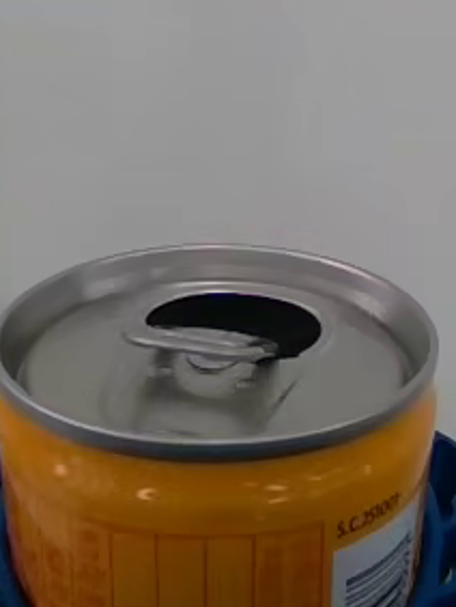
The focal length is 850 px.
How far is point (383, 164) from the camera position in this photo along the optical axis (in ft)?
1.045

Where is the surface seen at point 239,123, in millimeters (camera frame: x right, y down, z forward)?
(4, -67, 310)

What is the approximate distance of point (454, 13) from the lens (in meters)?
0.280

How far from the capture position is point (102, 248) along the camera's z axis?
349 mm

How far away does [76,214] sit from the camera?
0.339 metres

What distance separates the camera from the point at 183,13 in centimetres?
28.4

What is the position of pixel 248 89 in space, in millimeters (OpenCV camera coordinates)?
(8, -78, 301)

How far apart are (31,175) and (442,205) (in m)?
0.161

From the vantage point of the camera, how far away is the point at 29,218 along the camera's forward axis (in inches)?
13.42

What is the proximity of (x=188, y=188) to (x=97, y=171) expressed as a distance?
3.6 cm

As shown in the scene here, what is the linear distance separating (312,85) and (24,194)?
122mm

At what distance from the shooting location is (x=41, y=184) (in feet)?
1.085

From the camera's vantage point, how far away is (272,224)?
1.110 feet

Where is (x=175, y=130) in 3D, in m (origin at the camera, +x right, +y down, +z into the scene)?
(-0.020, -0.065, 0.313)

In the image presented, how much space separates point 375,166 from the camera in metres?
0.319
